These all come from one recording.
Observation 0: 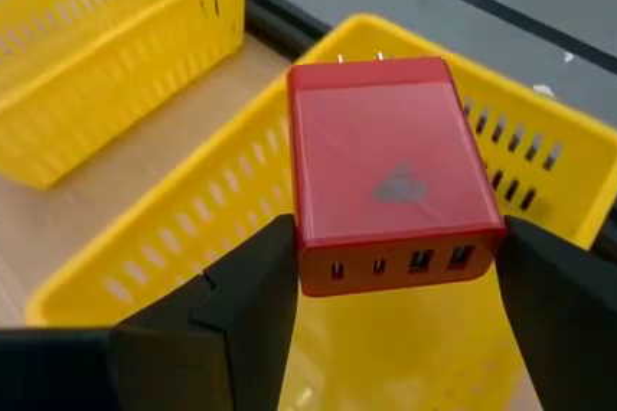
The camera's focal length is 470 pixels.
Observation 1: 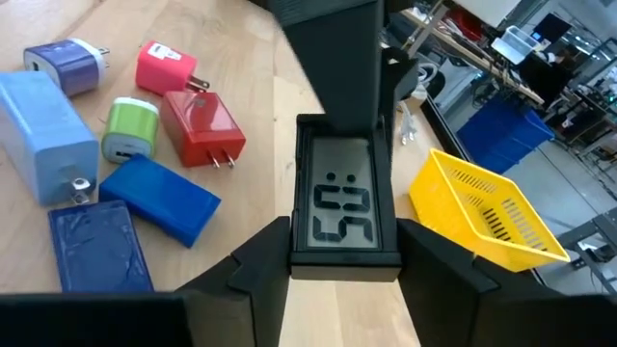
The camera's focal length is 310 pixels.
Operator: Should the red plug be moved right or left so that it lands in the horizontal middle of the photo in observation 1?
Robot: Right.
